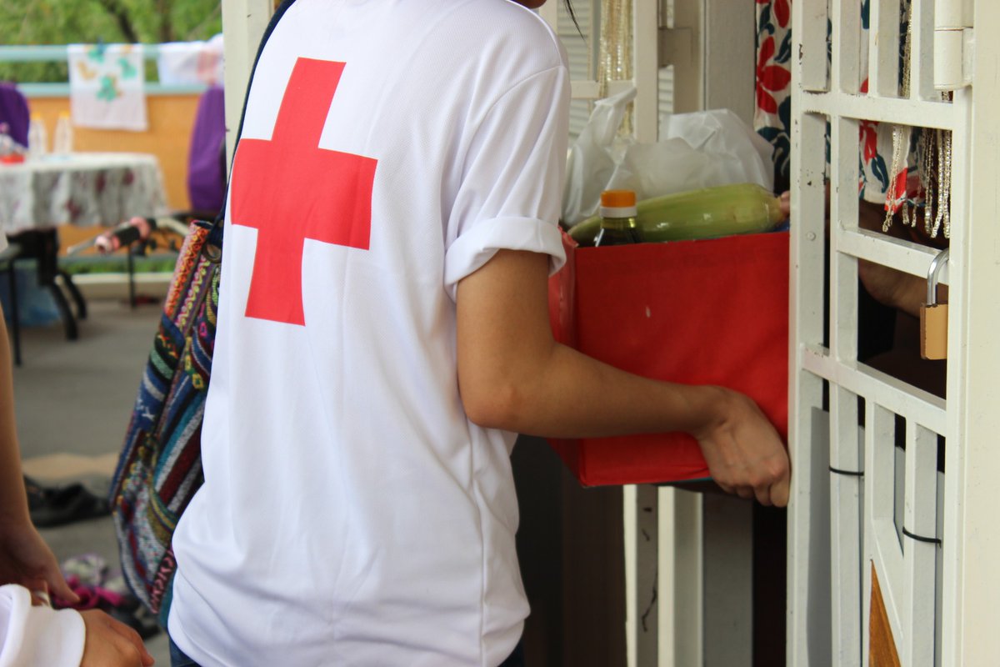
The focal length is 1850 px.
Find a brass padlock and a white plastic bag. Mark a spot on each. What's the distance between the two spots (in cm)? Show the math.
Brass padlock: pixel (934, 315), depth ≈ 153.1 cm
White plastic bag: pixel (660, 160), depth ≈ 194.8 cm
Difference in the image plane ≈ 25.4 cm
Depth difference = 194.8 − 153.1 = 41.7 cm
Straight-line distance = √(difference in the image plane² + depth difference²) = √(25.4² + 41.7²) = 48.8 cm
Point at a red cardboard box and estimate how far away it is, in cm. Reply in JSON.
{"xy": [675, 336], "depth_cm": 182.8}
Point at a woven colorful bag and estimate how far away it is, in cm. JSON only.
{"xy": [168, 423], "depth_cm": 195.3}
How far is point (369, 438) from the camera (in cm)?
159.2
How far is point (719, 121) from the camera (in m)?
1.98
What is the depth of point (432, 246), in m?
1.56
